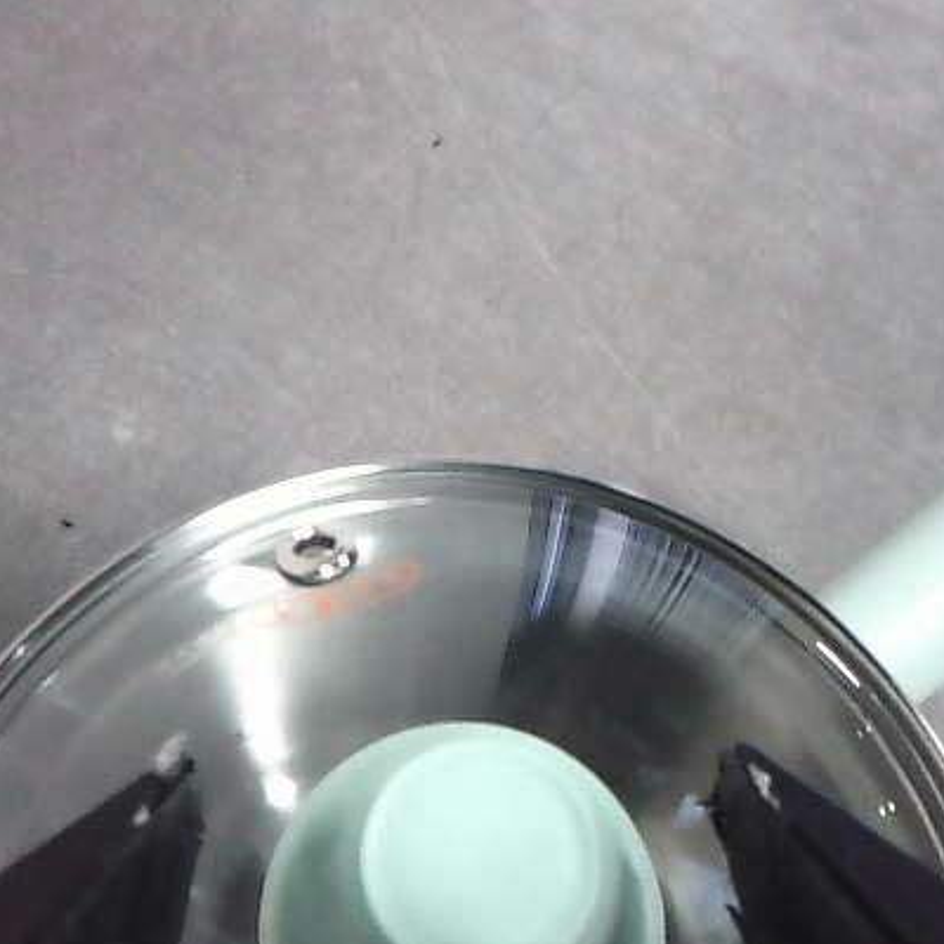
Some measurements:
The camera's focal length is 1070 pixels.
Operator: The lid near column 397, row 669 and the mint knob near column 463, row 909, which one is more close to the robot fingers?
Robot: The mint knob
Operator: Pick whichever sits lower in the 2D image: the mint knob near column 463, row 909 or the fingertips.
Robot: The mint knob near column 463, row 909
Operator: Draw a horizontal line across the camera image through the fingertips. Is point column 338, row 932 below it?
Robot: Yes
